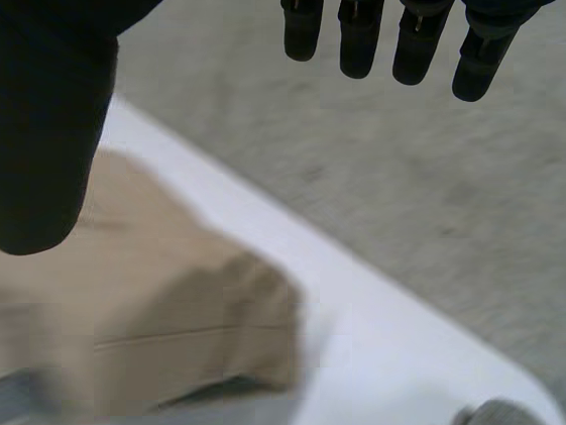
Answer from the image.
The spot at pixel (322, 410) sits 0.294m from the camera.
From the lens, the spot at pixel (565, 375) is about 0.535m away.
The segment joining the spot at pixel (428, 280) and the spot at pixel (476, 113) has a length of 0.233m.
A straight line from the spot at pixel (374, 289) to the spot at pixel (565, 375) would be 0.301m long.
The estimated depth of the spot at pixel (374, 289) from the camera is 0.502m.
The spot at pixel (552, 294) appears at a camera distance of 0.518m.
